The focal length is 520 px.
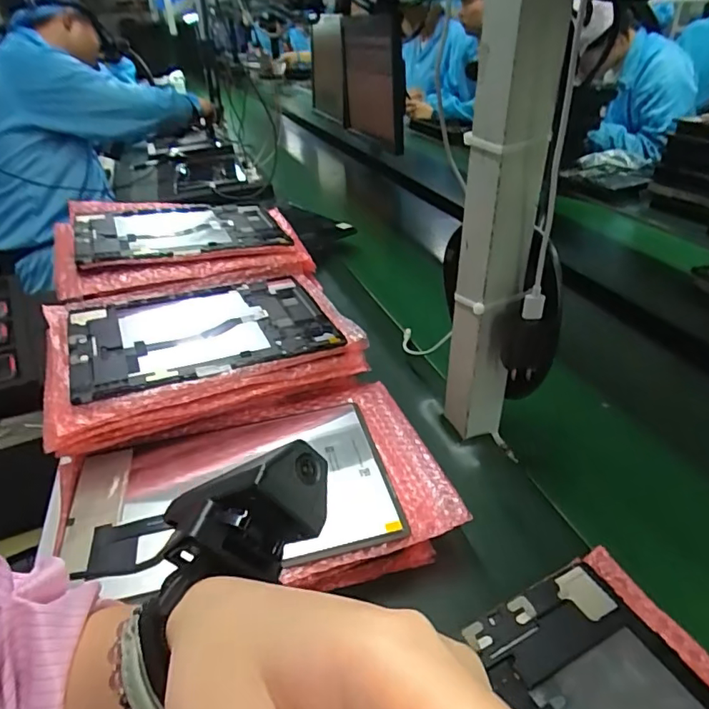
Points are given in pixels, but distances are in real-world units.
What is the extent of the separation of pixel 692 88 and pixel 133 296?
160.0 cm

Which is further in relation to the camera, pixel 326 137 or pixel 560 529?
pixel 326 137

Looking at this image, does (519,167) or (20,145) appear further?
(20,145)

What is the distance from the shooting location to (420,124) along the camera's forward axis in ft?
5.802

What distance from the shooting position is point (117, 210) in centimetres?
68.1

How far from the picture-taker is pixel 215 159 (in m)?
1.371

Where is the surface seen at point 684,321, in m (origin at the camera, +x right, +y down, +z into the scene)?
(0.491, -0.049, 0.771)

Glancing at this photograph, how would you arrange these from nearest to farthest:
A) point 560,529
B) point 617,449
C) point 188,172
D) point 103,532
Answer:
1. point 103,532
2. point 560,529
3. point 617,449
4. point 188,172

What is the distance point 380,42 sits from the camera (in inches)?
45.98

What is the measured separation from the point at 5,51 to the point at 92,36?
0.190m

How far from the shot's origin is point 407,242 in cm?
90.2

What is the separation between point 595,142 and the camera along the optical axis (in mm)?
1547

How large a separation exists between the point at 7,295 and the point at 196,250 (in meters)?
0.644

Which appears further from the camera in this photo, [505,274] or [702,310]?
[702,310]

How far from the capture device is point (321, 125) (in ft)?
5.402

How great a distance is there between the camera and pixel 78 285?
55.0 cm

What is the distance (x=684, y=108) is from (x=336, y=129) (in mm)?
991

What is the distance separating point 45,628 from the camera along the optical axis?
0.759 ft

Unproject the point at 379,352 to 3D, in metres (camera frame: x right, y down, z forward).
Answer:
(0.030, -0.002, 0.622)

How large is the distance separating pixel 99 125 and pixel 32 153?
0.163m

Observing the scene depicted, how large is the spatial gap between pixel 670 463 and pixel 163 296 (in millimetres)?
554

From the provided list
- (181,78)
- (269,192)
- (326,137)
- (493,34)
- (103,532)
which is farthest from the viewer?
(181,78)

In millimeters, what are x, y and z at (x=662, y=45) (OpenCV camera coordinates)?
(881, -886, 1484)
